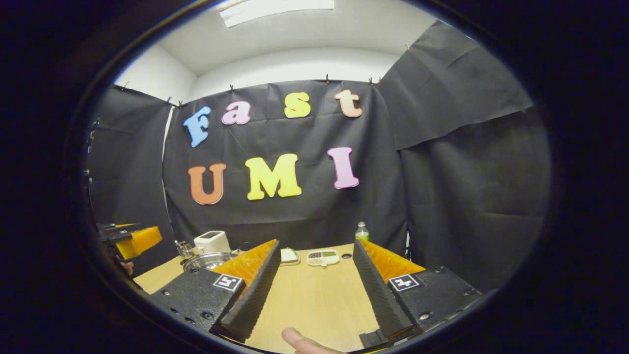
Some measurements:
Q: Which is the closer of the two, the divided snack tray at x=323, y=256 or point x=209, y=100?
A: The divided snack tray at x=323, y=256.
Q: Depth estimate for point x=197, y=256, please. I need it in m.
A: 0.41 meters.
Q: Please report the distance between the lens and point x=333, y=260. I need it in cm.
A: 67 centimeters.
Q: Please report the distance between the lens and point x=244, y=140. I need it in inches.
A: 41 inches.
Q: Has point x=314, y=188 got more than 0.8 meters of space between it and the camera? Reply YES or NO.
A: YES.
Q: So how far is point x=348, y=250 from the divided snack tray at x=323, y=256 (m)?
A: 0.16 meters.
